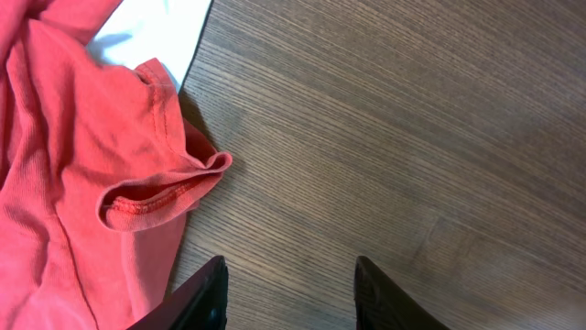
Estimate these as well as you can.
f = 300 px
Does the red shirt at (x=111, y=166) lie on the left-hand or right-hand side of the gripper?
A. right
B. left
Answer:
B. left
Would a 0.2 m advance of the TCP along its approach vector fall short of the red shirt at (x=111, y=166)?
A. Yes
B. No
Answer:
B. No
